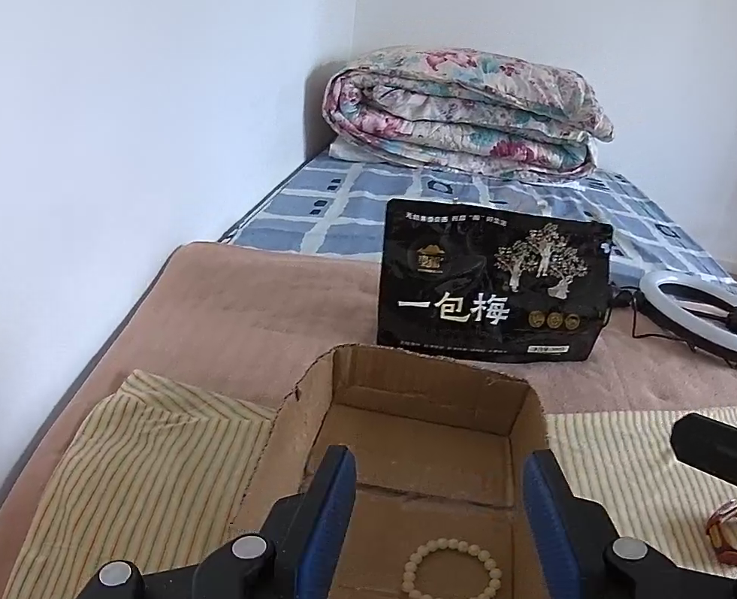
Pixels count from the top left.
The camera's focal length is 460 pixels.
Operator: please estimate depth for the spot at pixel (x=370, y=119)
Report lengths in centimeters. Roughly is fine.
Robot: It's 110 centimeters away.
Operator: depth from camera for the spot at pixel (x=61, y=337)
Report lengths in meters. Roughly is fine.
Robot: The depth is 0.38 meters.
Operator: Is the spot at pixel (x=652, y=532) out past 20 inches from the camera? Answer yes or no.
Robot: no
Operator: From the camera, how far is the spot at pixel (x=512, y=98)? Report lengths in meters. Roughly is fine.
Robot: Around 1.02 meters.
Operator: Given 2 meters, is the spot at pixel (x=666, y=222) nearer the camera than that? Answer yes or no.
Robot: yes
